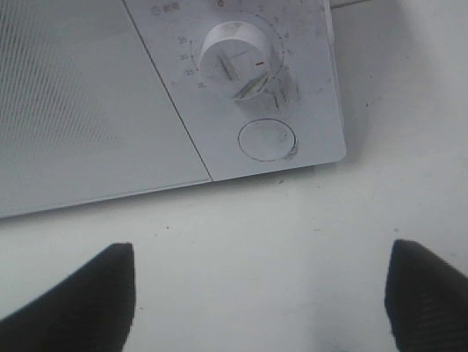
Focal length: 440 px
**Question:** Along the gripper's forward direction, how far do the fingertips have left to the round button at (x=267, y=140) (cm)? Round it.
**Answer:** 16 cm.

